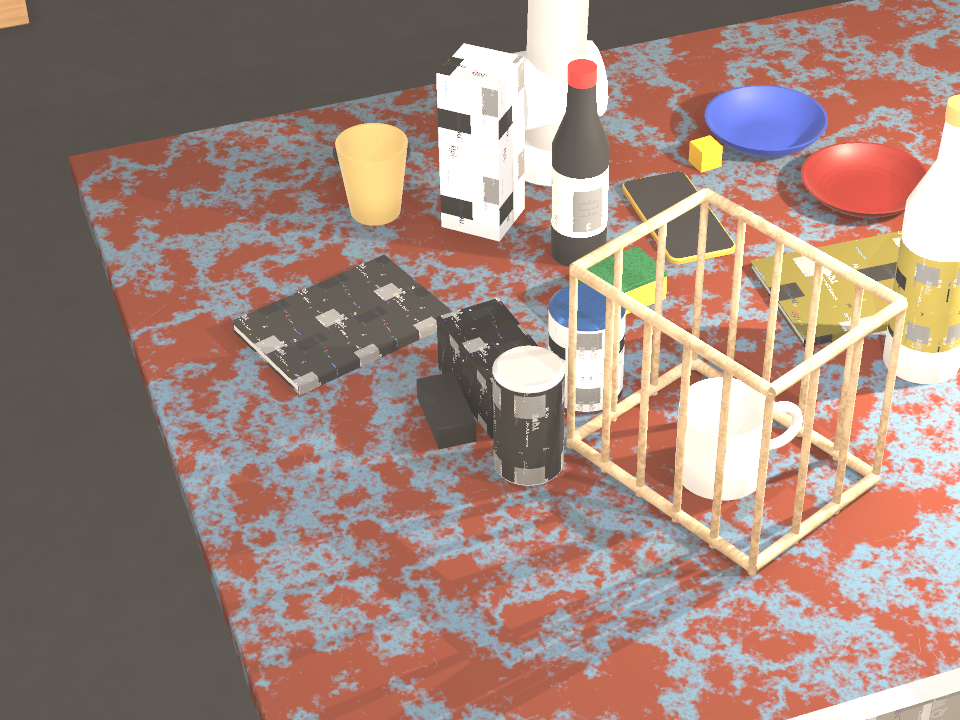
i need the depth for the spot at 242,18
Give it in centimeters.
About 392 cm.

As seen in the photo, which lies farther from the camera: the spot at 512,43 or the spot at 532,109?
The spot at 512,43.

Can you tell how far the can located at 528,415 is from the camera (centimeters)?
About 174 cm.

